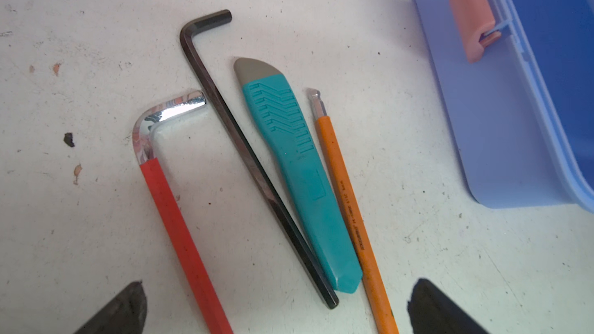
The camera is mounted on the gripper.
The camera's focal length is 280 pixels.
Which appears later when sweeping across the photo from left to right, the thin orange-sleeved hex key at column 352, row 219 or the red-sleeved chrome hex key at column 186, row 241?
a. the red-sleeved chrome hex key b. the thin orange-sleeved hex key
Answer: b. the thin orange-sleeved hex key
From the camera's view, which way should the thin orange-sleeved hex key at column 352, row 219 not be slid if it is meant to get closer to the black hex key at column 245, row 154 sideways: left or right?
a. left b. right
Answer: b. right
